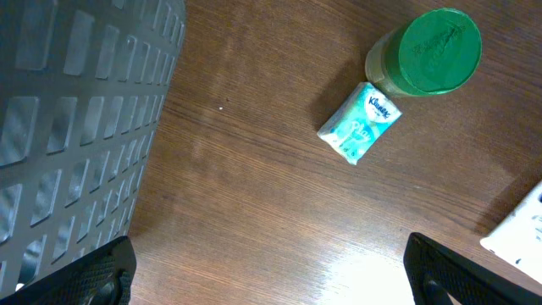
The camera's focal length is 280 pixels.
[request] If the robot must leave behind whichever item appears nearer the bottom of the photo, which of the mint-green packet near (367,113) or the green-lidded jar does it take?
[reply] The green-lidded jar
[request] Reading the picture as a north-up map, is the mint-green packet near (367,113) further north than the green-lidded jar?
[reply] No
